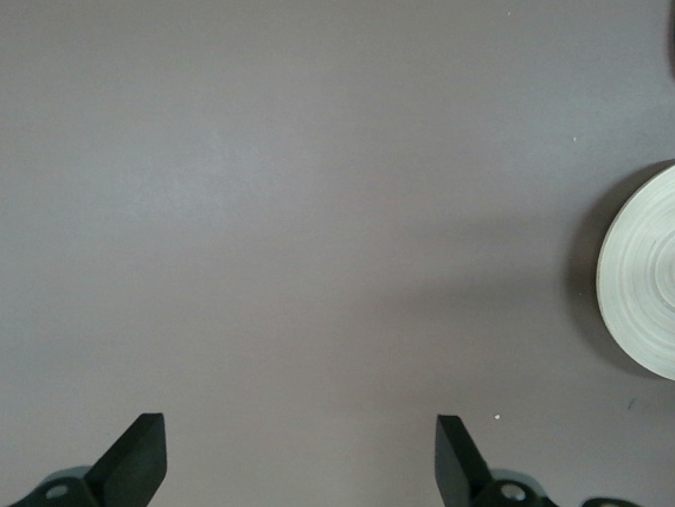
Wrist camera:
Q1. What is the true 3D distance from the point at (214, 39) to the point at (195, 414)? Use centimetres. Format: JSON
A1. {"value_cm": 52.1}

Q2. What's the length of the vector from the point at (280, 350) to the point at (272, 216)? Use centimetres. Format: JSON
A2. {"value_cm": 18.9}

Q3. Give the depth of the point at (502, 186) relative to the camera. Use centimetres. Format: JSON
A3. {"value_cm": 61.2}

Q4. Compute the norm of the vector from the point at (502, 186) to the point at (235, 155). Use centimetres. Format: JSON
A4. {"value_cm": 35.8}

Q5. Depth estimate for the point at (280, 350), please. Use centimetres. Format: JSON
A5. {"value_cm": 64.7}

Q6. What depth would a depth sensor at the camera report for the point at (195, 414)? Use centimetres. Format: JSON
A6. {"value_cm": 66.3}

